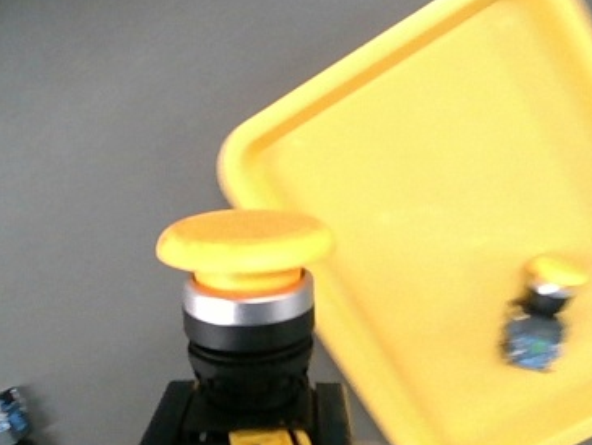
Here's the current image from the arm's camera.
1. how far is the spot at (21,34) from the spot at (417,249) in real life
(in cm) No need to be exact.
~34 cm
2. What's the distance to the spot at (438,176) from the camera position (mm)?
~462 mm
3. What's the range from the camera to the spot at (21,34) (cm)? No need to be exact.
~46 cm
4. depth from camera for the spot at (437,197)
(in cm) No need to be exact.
~47 cm
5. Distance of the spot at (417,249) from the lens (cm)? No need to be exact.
~48 cm
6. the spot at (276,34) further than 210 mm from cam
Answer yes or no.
Yes
